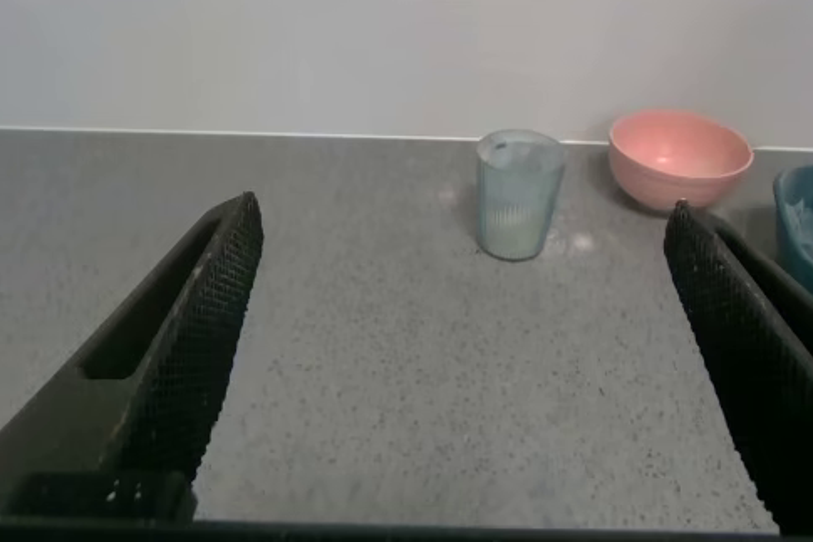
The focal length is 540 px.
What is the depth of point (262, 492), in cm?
36.4
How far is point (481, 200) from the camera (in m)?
0.528
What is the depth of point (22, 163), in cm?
71.4
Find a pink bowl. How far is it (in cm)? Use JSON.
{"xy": [681, 156], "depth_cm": 63.4}
